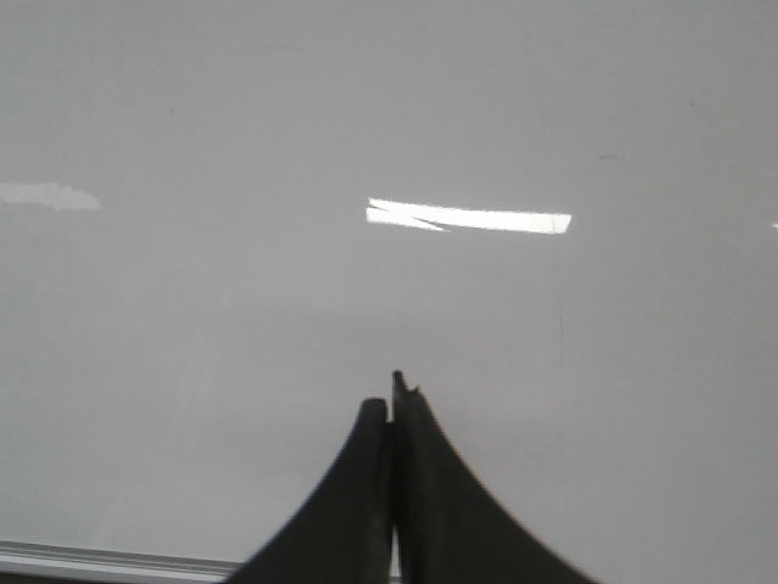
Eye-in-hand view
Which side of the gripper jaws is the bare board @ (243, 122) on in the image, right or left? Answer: left
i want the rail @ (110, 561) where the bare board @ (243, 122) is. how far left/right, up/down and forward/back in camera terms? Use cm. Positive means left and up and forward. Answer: (-7.5, +24.4, -0.3)
